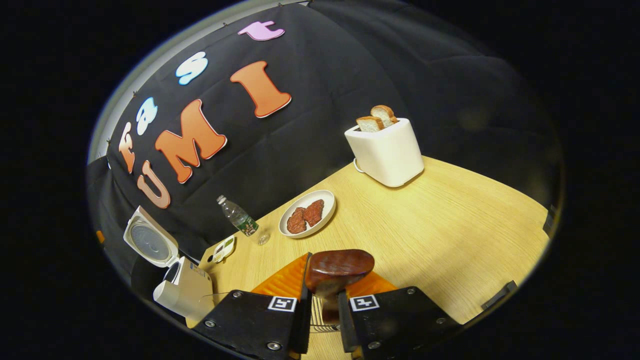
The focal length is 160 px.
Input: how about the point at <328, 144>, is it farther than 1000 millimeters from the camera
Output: No
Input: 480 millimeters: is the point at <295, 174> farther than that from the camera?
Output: Yes
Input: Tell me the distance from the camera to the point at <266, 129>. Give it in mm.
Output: ~556 millimeters
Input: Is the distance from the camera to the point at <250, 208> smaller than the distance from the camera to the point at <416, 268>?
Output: No
